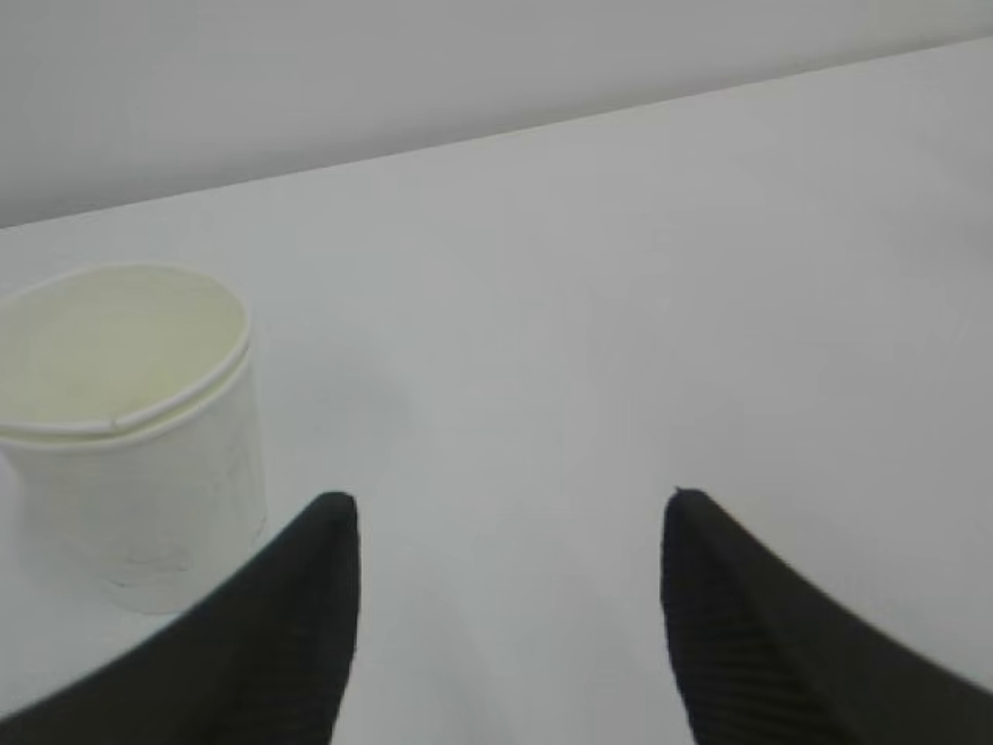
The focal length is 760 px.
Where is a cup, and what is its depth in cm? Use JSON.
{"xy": [131, 441], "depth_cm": 17.5}
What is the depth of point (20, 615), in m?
0.23
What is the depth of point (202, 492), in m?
0.20
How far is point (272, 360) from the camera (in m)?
0.32
